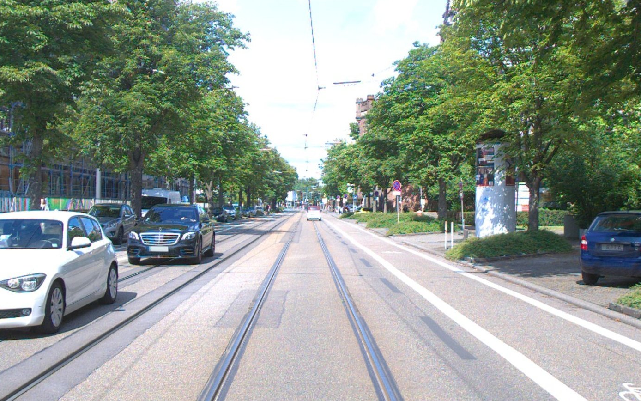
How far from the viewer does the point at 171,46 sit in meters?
38.6

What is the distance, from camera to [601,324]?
34.1 feet

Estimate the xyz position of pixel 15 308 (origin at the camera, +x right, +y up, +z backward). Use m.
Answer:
(-3.45, -1.16, -8.33)

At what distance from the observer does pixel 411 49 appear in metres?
45.8

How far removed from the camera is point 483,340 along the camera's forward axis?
8787mm

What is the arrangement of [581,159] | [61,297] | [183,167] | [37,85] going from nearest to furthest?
[61,297], [37,85], [581,159], [183,167]

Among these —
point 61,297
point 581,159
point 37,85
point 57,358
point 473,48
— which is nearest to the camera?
point 57,358

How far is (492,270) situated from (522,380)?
12.5 m

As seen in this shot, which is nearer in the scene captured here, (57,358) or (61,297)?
(57,358)

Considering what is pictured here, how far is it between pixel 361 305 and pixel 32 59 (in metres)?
16.3

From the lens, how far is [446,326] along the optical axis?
9.80 meters

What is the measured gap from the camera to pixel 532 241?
25.5m

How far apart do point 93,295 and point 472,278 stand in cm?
922

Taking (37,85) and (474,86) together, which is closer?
(37,85)

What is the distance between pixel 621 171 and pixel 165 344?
24976 mm

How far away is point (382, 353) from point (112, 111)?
27.8 m

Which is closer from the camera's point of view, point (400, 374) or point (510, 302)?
point (400, 374)

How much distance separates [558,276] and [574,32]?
212 inches

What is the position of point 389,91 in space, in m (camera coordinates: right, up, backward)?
(4.14, 6.24, -45.06)

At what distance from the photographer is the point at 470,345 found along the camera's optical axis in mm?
8484

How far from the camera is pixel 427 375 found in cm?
681

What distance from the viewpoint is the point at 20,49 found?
24.9 meters

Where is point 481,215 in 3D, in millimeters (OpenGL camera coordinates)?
(6338, -582, -29415)
